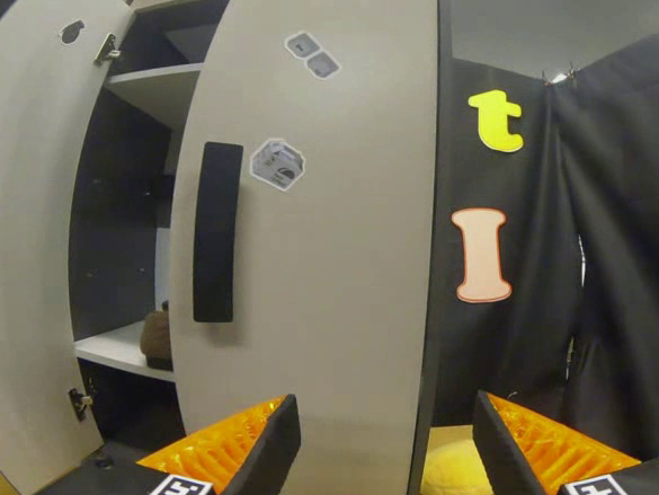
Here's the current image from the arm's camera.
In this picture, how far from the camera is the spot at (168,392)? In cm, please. From the lens, the spot at (168,392) is about 63.2 cm away.
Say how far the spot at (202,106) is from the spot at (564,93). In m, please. Between the spot at (202,106) and the spot at (564,93), the distance is 1.270 m.
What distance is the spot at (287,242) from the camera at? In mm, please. The spot at (287,242) sits 314 mm from the camera.
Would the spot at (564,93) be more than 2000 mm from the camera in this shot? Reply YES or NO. NO
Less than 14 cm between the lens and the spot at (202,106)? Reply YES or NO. NO
